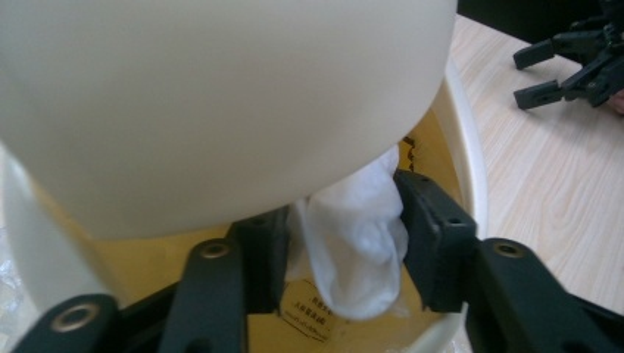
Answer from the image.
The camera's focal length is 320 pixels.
The photo places the spot at (449,253) at a depth of 73 millimeters.
As for the spot at (586,175) and the spot at (571,47), the farther away is the spot at (571,47).
In this image, the depth of the spot at (542,21) is roughly 514 millimeters.
From the lens, the spot at (406,156) is about 139 millimeters away.
The z-distance from the camera to the spot at (589,237) is 262 millimeters.
